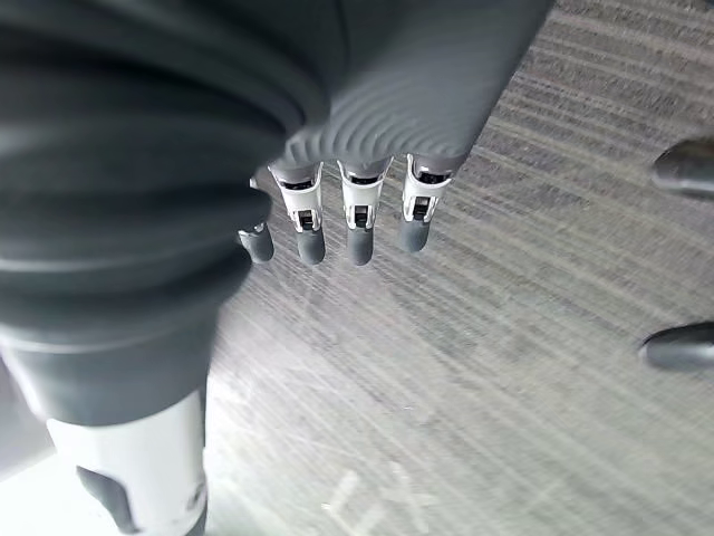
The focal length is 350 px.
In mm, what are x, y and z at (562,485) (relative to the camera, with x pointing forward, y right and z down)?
(659, 414, 370)

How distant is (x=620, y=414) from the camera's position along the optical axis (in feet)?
1.887

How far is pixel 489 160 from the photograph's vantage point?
0.582 metres

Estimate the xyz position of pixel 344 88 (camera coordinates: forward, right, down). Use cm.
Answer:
(7.2, 0.1, -4.0)

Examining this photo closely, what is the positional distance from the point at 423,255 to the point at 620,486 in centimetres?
52.0

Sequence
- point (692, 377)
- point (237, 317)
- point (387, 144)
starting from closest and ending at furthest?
point (387, 144)
point (692, 377)
point (237, 317)

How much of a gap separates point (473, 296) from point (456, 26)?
640 millimetres

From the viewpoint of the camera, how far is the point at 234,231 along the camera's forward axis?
0.064 m

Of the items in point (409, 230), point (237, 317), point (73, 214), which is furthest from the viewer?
point (237, 317)

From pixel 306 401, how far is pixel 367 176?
39.52 inches

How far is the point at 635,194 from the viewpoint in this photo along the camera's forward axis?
0.493m

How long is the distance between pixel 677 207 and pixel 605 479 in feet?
1.526

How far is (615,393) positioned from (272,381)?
2.960ft

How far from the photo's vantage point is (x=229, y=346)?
1.277 m

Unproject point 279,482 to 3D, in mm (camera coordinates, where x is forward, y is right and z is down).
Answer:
(1342, -233, 746)

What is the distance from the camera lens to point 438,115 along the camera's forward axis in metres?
0.094

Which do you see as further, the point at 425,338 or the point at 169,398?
the point at 425,338

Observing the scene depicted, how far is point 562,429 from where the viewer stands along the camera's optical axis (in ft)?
2.083

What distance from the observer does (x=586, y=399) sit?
599mm

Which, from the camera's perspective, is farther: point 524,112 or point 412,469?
point 412,469

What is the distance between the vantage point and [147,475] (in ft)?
0.209

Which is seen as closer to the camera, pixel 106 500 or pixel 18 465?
pixel 106 500

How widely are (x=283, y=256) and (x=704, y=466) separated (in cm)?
89.5
